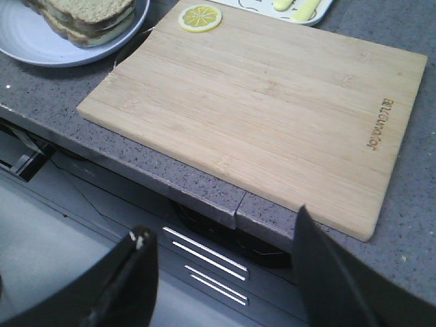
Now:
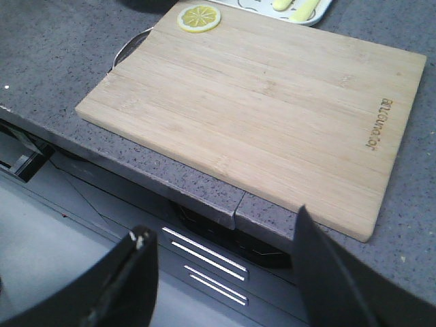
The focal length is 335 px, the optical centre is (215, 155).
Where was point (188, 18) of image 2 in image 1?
[189, 17]
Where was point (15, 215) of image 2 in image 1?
[15, 215]
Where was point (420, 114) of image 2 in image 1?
[421, 114]
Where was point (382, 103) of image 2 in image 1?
[383, 103]
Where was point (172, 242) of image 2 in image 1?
[173, 242]
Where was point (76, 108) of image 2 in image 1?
[78, 108]
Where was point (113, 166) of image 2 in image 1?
[114, 166]
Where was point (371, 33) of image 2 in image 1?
[372, 33]
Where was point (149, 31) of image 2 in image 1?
[150, 31]
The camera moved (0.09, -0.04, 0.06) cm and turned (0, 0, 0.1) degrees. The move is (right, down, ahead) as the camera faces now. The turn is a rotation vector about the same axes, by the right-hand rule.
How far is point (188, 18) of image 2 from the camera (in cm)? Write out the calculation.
In image 1: (189, 17)
Lens distortion: small
With the camera's turn undone = (189, 17) rotated by (0, 0, -0.1) degrees = (189, 17)
Shift in x = 189 − 188 = 1 px, too small to triangulate
Estimated depth ≈ 45.0 cm
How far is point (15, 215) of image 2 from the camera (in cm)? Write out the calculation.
In image 1: (15, 215)
Lens distortion: small
With the camera's turn undone = (15, 215) rotated by (0, 0, -0.1) degrees = (15, 215)
Shift in x = 15 − 15 = 0 px, too small to triangulate
Estimated depth ≈ 127.0 cm
